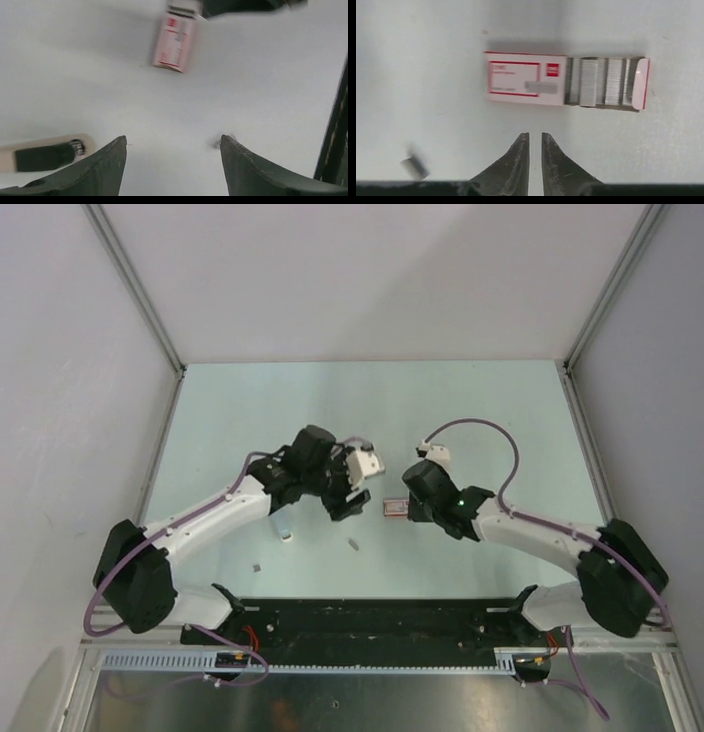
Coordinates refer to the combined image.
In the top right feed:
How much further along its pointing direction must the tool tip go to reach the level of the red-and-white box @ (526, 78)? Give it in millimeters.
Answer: 64 millimeters
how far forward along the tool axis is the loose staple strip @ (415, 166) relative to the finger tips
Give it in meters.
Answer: 0.03 meters
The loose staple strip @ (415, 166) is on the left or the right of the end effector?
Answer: left
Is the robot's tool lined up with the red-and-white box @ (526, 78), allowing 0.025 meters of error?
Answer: yes
